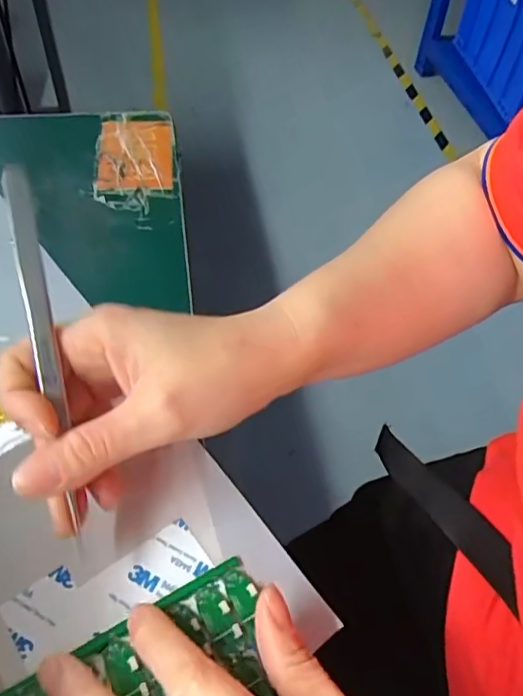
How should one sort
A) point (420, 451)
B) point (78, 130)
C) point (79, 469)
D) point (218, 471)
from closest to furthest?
1. point (79, 469)
2. point (218, 471)
3. point (78, 130)
4. point (420, 451)

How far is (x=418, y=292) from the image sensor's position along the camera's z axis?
11.30 inches

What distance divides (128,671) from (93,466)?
0.08 meters

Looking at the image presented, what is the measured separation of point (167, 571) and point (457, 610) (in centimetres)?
18.9

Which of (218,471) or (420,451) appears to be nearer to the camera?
(218,471)

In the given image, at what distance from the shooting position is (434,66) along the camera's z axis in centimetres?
203.0

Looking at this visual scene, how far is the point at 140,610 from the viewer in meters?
0.21

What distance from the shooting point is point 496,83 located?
168.2 centimetres

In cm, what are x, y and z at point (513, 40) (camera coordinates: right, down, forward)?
(72.8, -89.0, 162.0)

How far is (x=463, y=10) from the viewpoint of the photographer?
1.95m

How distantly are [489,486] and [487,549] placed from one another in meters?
0.04

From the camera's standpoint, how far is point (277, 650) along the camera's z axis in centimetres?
19.9

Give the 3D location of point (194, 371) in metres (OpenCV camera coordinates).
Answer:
(-0.026, 0.009, 0.215)

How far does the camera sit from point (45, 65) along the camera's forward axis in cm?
166.0

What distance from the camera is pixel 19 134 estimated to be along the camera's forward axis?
0.42m

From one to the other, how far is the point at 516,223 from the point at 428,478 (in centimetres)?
19.0

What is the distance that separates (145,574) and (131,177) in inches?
11.03

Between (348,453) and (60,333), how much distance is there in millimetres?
324

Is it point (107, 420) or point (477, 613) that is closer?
point (107, 420)

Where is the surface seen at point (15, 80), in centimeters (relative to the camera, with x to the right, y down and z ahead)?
(-42.9, -46.7, 97.2)

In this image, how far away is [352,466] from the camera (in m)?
0.49

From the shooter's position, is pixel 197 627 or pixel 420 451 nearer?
pixel 197 627

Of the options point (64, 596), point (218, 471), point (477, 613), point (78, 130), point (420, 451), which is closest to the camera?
point (64, 596)
